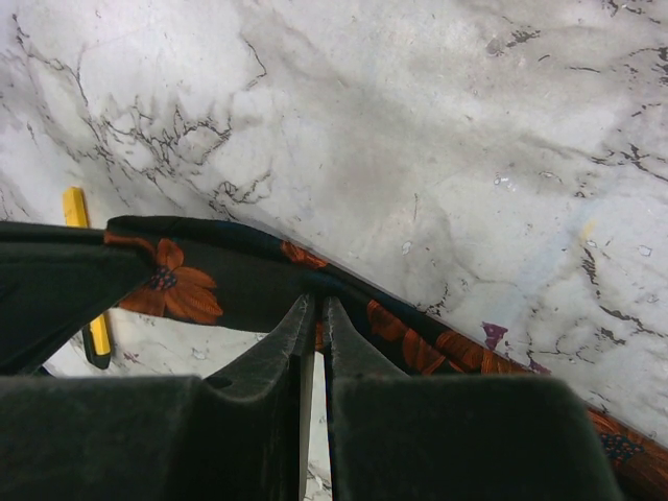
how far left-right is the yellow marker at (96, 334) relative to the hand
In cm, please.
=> left by 12.8 cm
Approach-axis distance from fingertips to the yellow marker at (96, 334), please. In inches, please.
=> 1.2 in
